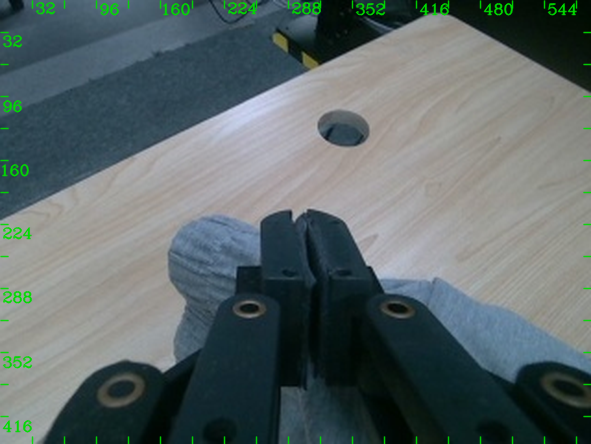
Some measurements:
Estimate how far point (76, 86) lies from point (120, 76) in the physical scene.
14.4 centimeters
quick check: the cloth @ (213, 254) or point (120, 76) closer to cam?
the cloth @ (213, 254)
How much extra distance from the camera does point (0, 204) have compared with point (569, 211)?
62.4 centimeters
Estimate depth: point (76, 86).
124.0 centimeters
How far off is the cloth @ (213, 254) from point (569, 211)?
33.1 centimeters
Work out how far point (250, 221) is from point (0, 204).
98.9 centimeters
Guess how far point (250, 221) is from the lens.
32.0 centimeters
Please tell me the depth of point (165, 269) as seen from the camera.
29.0 centimeters
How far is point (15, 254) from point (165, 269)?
11.5 centimeters
